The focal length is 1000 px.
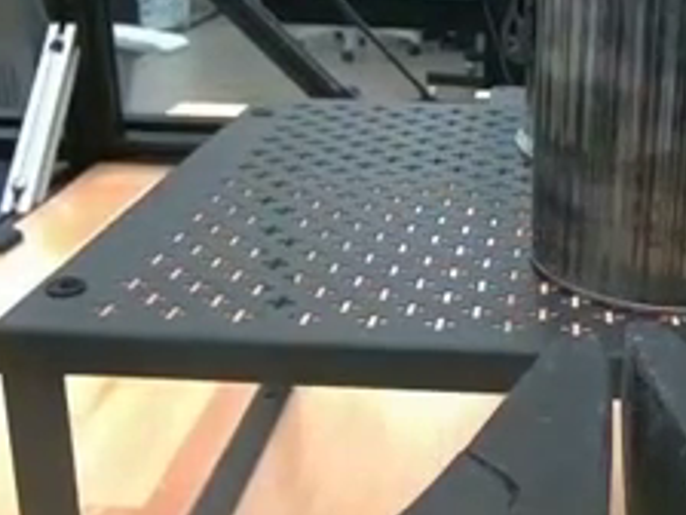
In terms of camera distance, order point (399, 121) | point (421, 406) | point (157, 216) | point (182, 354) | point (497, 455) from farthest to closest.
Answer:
1. point (421, 406)
2. point (399, 121)
3. point (157, 216)
4. point (182, 354)
5. point (497, 455)

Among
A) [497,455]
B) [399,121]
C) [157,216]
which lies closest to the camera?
[497,455]

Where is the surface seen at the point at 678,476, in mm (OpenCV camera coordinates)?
(29, 19, 82)

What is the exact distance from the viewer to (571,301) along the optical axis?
24.8 cm

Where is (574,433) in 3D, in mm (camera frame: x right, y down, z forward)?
(18, 13, 75)

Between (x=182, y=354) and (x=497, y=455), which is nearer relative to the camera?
(x=497, y=455)

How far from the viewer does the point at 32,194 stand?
2.391ft

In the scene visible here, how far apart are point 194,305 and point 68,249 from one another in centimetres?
42.3

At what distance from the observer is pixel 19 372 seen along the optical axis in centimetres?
25.3

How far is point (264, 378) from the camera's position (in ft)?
0.78

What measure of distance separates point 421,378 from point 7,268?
46.0cm

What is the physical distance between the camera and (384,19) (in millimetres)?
1310

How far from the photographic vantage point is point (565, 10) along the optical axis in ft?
0.75

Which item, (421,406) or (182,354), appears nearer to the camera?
(182,354)

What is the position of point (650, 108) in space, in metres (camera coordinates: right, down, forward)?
(0.071, -0.034, 0.220)

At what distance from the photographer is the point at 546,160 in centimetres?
25.1

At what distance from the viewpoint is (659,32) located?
0.698 feet

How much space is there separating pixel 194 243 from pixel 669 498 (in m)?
0.22

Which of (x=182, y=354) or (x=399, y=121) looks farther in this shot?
(x=399, y=121)

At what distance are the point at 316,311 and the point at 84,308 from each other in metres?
0.06

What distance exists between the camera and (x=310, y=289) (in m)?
0.26

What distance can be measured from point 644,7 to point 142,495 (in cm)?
29.3
